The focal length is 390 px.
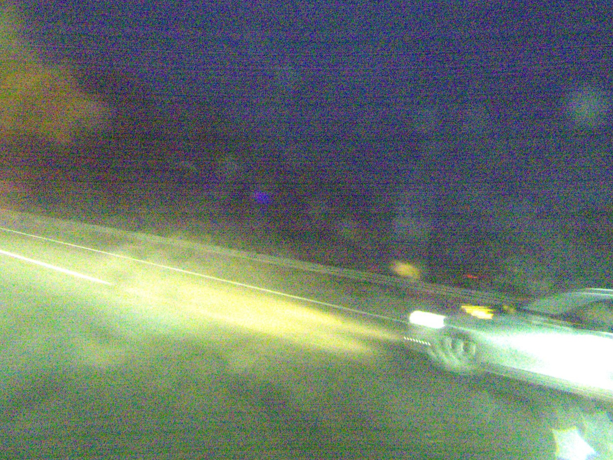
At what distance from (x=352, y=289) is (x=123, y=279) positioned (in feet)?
24.2

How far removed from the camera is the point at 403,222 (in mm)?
14663

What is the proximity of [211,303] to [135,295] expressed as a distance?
153cm

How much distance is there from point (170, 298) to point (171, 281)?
249 centimetres

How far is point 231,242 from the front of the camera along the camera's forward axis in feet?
78.1

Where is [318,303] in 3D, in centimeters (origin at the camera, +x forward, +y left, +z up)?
(1029, -33, -189)

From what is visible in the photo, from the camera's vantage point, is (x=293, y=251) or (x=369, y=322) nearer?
(x=369, y=322)

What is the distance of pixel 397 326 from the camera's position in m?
8.81

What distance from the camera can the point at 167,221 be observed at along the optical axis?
1260 inches

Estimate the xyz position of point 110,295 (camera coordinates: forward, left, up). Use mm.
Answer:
(7732, 3869, -1251)

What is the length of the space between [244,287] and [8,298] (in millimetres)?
6106

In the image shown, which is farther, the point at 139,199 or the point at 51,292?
the point at 139,199

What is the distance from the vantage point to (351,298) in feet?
43.7

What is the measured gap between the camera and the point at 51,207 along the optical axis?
1787 inches

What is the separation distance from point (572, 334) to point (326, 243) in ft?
66.9

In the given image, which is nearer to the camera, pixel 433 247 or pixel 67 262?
pixel 67 262

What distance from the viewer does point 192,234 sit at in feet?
84.5

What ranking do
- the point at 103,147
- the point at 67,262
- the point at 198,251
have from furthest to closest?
the point at 103,147, the point at 198,251, the point at 67,262

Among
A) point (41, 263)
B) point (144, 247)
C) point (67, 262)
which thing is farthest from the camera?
point (144, 247)

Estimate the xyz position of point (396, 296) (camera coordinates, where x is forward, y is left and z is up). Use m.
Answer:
(12.92, -3.02, -2.16)

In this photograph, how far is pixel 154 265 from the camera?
1402 centimetres

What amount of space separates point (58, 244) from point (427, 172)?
16.3 m

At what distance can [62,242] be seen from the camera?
1784cm
